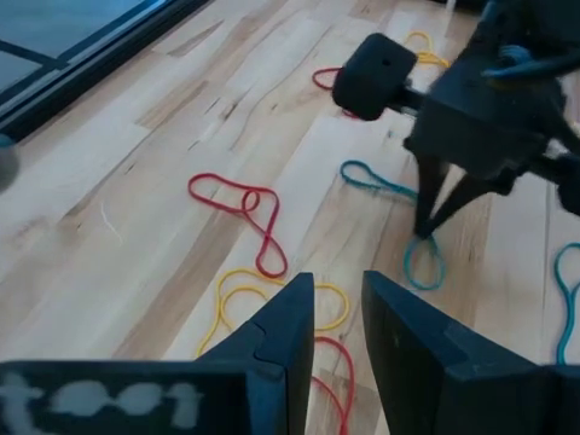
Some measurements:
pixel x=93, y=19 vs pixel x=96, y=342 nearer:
pixel x=96, y=342
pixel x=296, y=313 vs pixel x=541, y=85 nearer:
pixel x=296, y=313
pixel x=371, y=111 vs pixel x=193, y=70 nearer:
pixel x=371, y=111
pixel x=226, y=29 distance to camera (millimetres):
490
